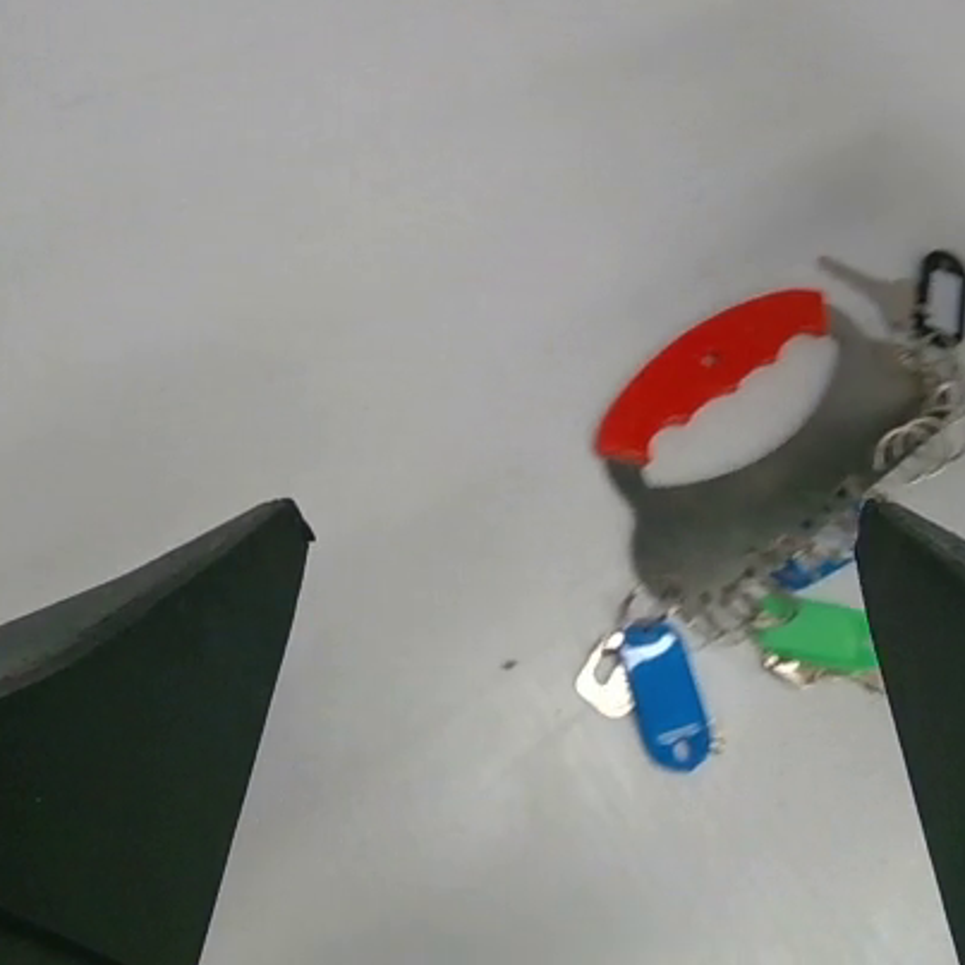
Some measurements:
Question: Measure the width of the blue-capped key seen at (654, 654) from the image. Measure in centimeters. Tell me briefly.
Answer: About 2 cm.

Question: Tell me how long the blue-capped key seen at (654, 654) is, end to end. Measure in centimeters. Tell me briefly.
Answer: Roughly 5 cm.

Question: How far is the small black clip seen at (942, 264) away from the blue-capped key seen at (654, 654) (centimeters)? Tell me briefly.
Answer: roughly 21 cm

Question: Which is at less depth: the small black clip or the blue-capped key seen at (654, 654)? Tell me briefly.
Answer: The blue-capped key, I think.

